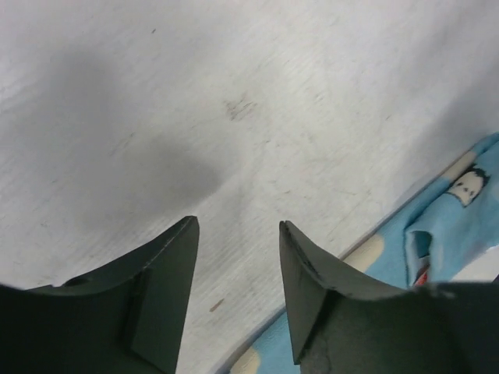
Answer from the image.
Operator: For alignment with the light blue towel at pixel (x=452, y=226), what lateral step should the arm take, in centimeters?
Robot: Right: 18.7 cm.
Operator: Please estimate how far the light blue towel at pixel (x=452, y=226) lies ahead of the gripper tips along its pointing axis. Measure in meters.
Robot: 0.068 m.
